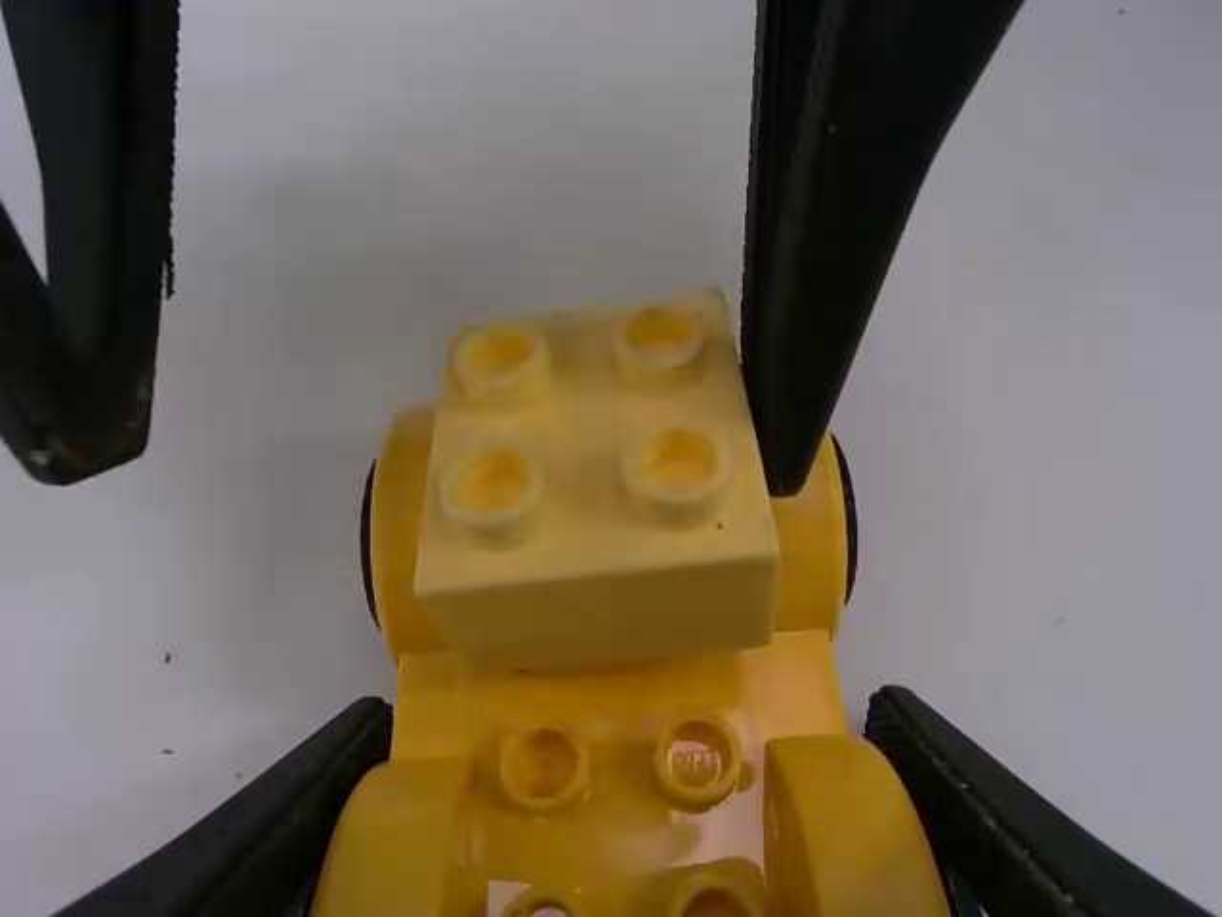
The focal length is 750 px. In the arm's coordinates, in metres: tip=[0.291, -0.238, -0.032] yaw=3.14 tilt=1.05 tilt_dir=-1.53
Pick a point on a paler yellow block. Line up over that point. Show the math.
Paler yellow block: at (596, 470)
Where the gripper would land: (631, 736)
Error right in the picture ≈ 0.000 m
Error up in the picture ≈ 0.015 m
Picture right, in the arm's axes = (cos(yaw), sin(yaw)) = (cos(3.14), sin(3.14)) = (-1.000, 0.002)
Picture up, in the arm's axes = (-sin(yaw), cos(yaw)) = (-0.002, -1.000)
Move = error right × picture right + error up × picture up = 0.000 × (-1.000, 0.002) + 0.015 × (-0.002, -1.000) = (0.000, -0.015) m
New position = tip + move = (0.291, -0.238) + (0.000, -0.015) = (0.291, -0.253) m
Distance to move = √(0.000² + (-0.015)²) = 0.015 m
Lined up before moving (within 0.02 m)? 0.015 < 0.02, so yes
